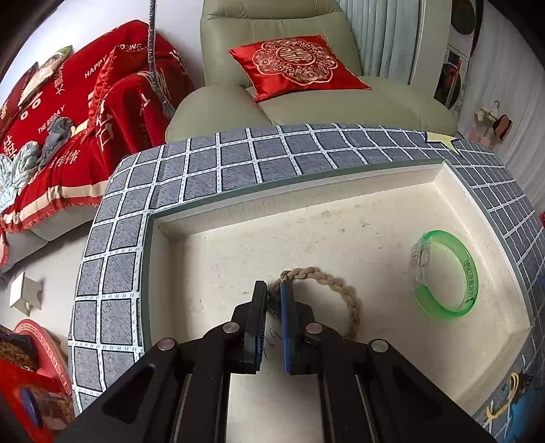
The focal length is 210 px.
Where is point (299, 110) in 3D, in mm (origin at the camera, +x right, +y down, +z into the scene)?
(66, -326, 489)

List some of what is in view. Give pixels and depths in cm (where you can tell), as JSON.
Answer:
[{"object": "braided tan rope bracelet", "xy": [340, 286]}, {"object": "translucent green bangle", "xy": [470, 276]}, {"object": "shallow white tray", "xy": [306, 211], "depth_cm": 16.7}, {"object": "red cushion", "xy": [293, 64], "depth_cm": 53.8}]

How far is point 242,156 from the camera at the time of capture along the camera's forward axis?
0.730 ft

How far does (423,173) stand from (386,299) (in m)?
0.141

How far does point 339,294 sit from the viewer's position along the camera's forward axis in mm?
129

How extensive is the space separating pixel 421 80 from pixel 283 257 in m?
1.258

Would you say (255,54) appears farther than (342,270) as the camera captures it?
Yes

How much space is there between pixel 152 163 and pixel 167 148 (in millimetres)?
31

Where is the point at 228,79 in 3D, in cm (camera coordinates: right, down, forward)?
(-19.4, -64.5, 69.3)

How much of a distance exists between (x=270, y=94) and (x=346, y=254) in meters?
0.609

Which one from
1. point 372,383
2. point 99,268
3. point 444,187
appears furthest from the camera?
point 444,187

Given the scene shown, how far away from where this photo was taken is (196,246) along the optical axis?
0.504 ft

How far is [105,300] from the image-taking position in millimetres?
126

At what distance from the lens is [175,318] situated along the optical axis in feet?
0.399

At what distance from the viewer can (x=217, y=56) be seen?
25.19 inches

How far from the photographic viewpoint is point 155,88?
0.452 meters

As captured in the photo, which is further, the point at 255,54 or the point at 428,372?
the point at 255,54

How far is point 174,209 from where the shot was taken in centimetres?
13.8
